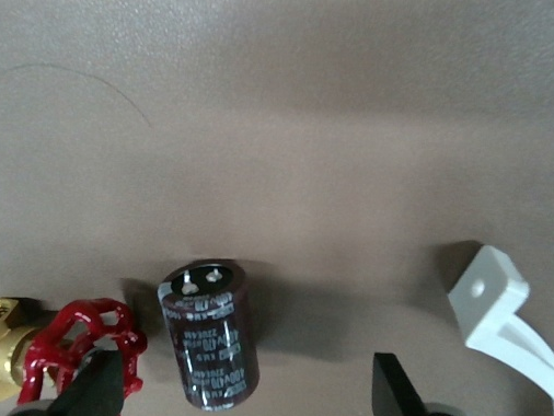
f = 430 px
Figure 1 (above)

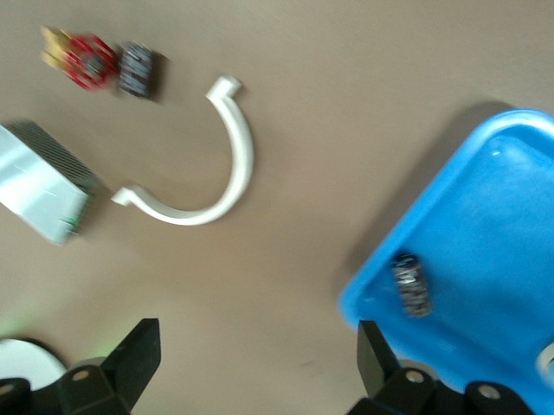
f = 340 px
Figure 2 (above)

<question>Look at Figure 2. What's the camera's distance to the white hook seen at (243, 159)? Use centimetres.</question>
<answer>33.3 cm</answer>
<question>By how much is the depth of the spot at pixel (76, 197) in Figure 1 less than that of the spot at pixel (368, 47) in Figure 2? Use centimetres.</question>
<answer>13.5 cm</answer>
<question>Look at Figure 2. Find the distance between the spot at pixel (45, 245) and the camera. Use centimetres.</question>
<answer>47.5 cm</answer>
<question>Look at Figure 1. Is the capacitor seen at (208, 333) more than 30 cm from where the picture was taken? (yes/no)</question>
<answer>No</answer>
